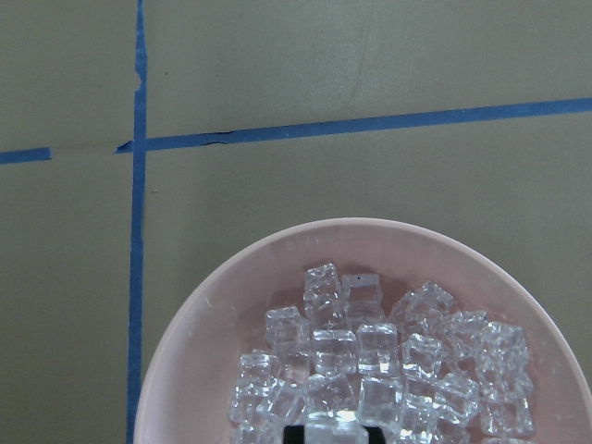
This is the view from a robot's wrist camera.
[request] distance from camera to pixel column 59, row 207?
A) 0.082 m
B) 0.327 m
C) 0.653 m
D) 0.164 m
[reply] B
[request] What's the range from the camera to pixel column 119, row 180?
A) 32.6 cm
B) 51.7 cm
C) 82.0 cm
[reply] A
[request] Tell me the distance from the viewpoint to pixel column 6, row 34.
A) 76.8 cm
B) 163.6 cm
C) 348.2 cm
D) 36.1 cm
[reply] D
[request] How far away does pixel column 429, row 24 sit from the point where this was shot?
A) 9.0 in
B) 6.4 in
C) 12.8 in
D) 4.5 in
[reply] C
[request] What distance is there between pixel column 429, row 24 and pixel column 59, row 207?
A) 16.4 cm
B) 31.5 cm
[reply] B
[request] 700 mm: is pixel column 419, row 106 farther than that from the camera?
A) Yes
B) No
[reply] B
